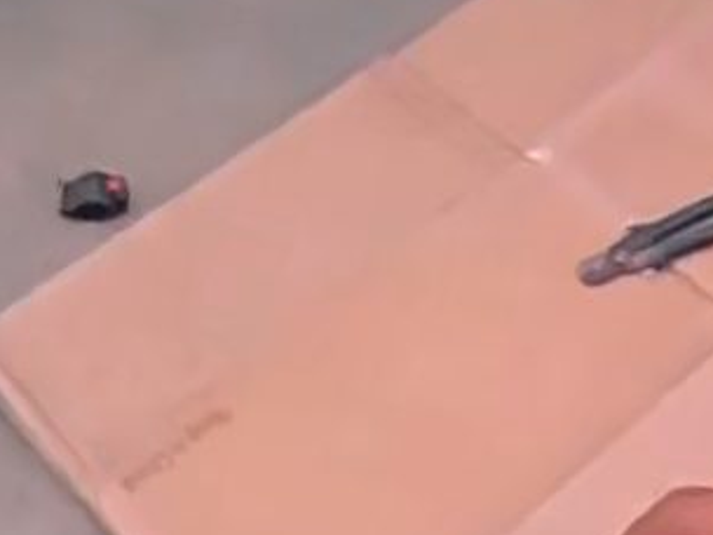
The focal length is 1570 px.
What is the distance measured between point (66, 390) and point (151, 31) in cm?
48.8

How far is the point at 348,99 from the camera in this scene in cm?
162.0

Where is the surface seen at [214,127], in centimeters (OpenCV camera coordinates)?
(-15.8, -15.5, 173.9)

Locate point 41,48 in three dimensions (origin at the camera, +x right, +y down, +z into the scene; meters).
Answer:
(-0.352, -0.244, 1.723)

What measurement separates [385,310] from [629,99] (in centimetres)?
36.1

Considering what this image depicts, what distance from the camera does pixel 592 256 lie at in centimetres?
153.1

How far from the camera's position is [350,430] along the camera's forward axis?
4.742ft

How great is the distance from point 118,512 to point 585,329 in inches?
18.16

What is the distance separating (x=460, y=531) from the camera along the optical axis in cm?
140.5

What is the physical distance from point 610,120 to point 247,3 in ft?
1.474

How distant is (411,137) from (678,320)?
319mm

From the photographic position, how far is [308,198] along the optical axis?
1533 mm

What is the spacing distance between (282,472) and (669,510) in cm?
95.6

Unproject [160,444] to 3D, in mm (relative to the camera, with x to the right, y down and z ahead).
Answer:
(-177, 159, 1425)

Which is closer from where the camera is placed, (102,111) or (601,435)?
(601,435)

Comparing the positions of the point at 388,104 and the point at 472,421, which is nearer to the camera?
the point at 472,421

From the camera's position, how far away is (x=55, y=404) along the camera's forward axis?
4.727 feet

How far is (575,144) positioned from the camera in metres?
1.597

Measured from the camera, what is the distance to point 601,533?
1.400 metres

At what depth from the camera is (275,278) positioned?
4.889 ft

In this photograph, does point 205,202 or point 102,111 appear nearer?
point 205,202
